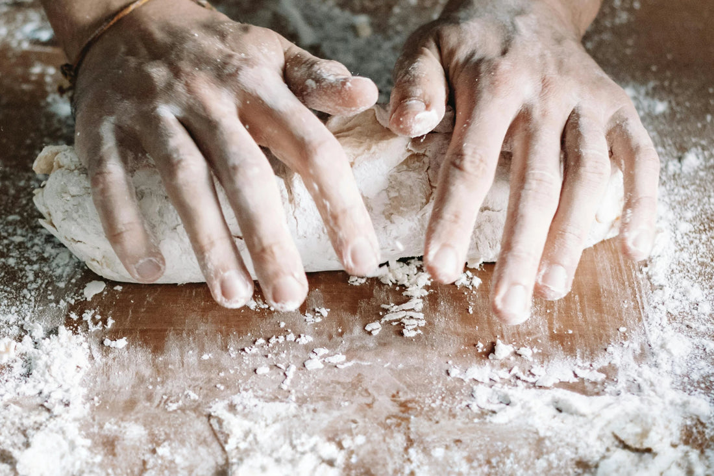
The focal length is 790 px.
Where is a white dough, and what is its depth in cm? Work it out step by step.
Pixel: (372, 170)
Opposite edges: (42, 213), (620, 187)
Apparent size = √((620 - 42)² + (213 - 187)²) = 579 px
Physical size ≈ 26.5 cm
Depth = focal length × physical size / apparent size = 790 × 26.5 / 579 = 36.2 cm
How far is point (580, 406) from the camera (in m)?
0.316
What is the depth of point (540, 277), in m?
0.325
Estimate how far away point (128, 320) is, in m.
0.358
